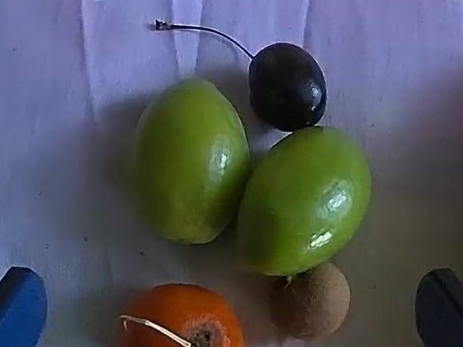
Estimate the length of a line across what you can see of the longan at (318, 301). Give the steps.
Real size: about 2.6 cm
Endpoints: (270, 318), (350, 291)
Size in pixels = sqrt((350 - 270)^2 + (318 - 291)^2) = 84 px
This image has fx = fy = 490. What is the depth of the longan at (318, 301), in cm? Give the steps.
Distance = focal length * real size / size in pixels = 490 * 2.6 / 84 = 15.2 cm
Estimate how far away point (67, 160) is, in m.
0.167
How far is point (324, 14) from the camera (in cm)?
19.5
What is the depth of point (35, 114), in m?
0.172
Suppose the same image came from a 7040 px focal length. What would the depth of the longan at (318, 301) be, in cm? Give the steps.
Distance = focal length * real size / size in pixels = 7040 * 2.6 / 84 = 217.9 cm
